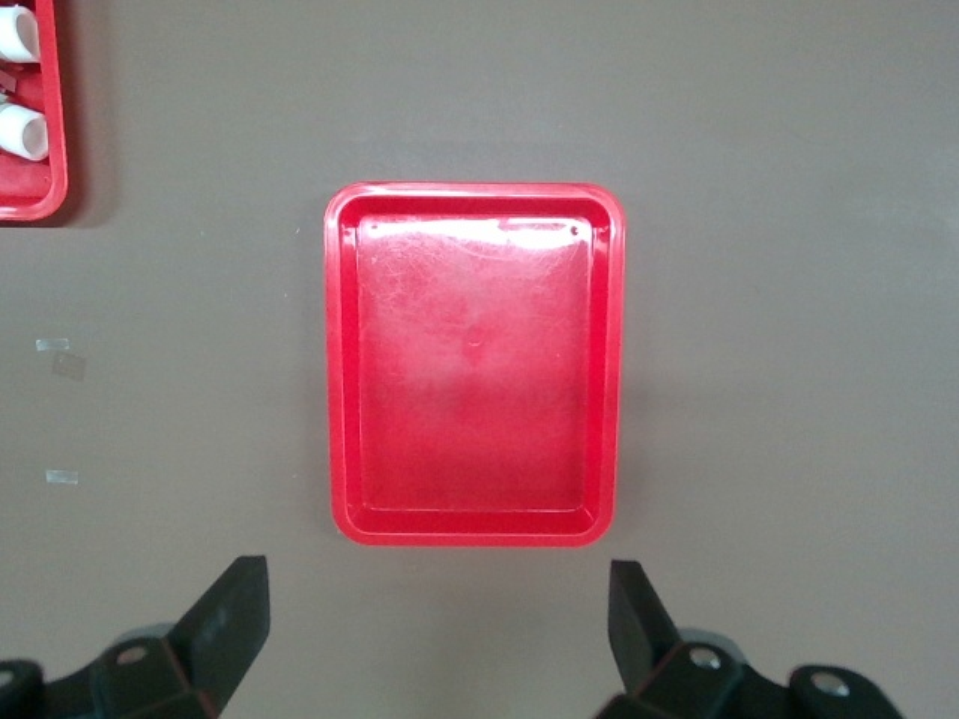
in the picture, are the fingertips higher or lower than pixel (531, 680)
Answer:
Higher
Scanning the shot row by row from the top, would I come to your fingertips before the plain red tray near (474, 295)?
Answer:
No
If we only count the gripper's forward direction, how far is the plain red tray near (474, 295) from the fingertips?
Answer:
Roughly 39.1cm
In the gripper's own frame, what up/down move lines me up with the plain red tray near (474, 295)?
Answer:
7.7cm up
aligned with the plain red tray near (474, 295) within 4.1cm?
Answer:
No
